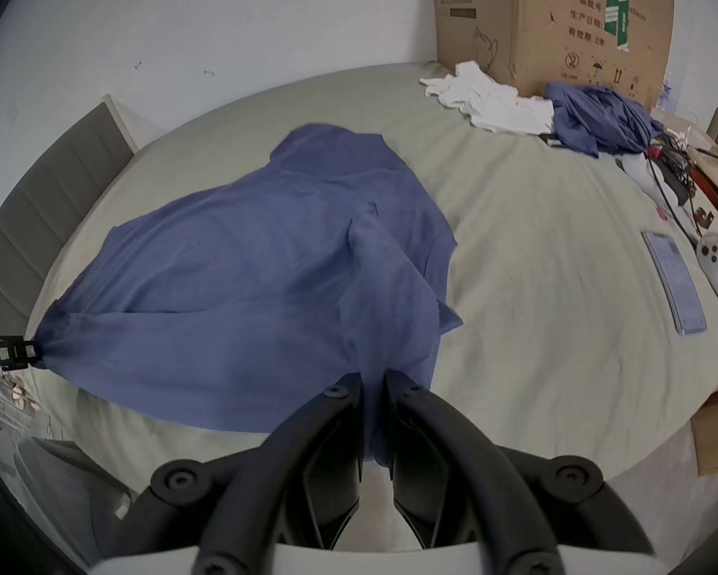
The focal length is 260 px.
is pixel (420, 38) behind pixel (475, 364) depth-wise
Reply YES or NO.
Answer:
YES
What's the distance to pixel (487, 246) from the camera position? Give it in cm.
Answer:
23.1 cm
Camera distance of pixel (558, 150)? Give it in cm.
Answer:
29.9 cm
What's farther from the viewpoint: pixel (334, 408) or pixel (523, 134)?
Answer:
pixel (523, 134)
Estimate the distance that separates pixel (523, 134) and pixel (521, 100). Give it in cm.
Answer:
8.3 cm
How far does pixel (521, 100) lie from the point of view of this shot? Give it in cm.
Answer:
32.8 cm
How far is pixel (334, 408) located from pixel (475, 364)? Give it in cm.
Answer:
13.8 cm
